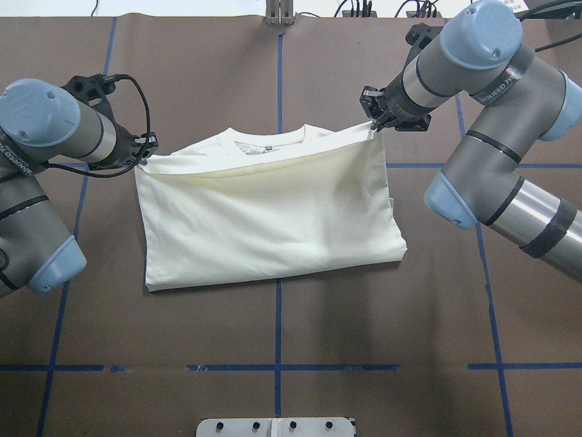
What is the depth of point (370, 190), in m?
0.851
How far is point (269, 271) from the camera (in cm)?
79.6
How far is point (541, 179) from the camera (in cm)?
89.3
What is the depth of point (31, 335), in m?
0.767
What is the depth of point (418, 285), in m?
0.814
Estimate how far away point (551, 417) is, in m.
0.734
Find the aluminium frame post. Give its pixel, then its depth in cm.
(279, 11), 99.0 cm
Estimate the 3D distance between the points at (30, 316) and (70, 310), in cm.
7.3
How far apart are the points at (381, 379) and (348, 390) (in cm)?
6.4
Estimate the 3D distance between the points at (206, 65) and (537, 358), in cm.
90.6
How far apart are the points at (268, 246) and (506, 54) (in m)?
0.503
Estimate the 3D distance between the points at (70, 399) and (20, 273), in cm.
32.4
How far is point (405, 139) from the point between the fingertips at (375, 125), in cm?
16.3
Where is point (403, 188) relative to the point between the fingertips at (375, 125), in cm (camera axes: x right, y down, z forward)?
7.6, 11.1, 9.3
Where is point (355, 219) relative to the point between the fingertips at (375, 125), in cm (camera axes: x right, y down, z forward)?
-3.1, 17.5, 4.0
